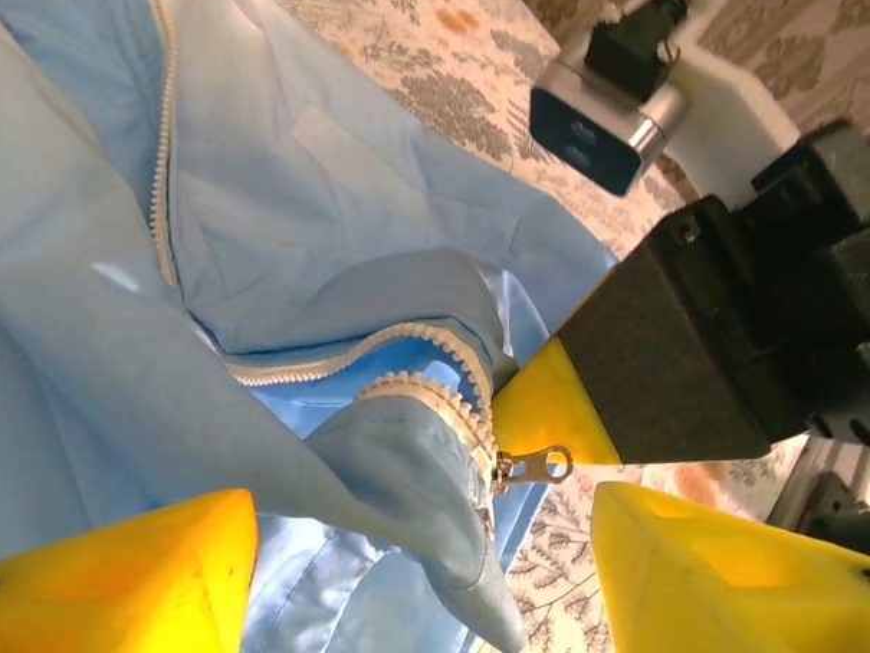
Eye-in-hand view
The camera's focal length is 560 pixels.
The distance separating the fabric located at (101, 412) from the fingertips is 10.6 cm.
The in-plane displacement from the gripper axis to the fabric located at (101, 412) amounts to 8.8 cm left and 2.0 cm down.
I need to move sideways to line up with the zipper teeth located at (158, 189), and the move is 11.3 cm left.
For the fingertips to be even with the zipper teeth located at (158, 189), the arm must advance 17.0 cm.
